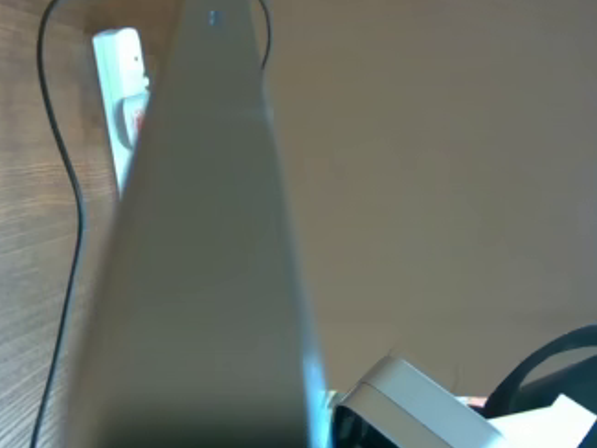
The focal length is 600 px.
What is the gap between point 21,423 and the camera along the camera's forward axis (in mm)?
406

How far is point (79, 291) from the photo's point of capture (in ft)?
1.603

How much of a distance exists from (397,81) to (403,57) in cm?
3.3

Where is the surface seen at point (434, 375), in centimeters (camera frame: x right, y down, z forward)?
(21.2, 24.2, 97.4)

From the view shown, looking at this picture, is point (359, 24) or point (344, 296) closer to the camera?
point (359, 24)

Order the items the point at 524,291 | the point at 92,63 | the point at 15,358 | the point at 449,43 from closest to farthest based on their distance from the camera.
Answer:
the point at 15,358, the point at 92,63, the point at 449,43, the point at 524,291

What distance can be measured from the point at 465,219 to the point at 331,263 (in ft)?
0.685

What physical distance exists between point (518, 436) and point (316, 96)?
0.794 m

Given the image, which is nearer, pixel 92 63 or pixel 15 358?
pixel 15 358

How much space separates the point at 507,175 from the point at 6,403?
74.7 centimetres

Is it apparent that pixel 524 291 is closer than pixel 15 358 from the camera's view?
No

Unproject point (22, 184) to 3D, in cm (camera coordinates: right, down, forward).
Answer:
(-20.2, -2.9, 41.6)

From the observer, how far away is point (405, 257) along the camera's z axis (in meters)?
0.945

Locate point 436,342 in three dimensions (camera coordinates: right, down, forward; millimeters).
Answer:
(212, 188, 966)

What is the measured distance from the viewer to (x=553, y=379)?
0.790 feet

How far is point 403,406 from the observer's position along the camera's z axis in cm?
16.2

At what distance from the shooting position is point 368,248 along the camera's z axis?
949 millimetres

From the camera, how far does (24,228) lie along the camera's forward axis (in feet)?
1.368

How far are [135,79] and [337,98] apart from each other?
425 mm

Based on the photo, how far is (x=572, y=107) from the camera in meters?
0.884

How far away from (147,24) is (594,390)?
21.80 inches

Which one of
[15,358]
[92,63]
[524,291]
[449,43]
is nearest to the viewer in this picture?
[15,358]

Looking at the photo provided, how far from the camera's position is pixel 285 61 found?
0.910 meters
